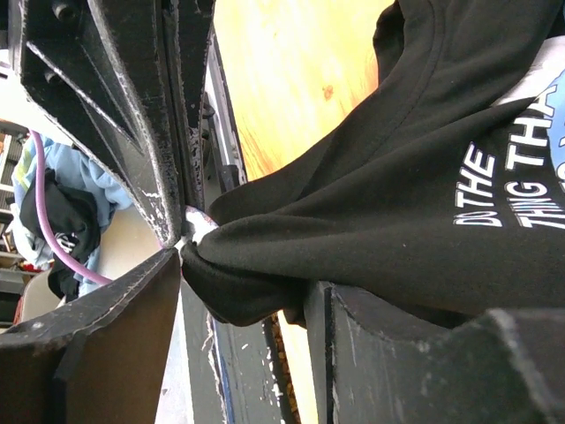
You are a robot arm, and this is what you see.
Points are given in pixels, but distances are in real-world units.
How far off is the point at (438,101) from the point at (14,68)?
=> About 7.1 inches apart.
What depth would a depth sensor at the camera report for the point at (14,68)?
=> Roughly 4.9 inches from the viewpoint.
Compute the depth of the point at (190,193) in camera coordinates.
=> Around 5.0 inches.
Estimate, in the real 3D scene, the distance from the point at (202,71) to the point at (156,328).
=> My estimate is 3.1 inches.
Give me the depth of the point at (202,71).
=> I'd estimate 4.6 inches.
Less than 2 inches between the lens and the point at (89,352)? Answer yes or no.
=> no
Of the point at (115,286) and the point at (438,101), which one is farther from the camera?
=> The point at (438,101) is the farther one.
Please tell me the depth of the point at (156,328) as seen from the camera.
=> It's roughly 4.4 inches from the lens.
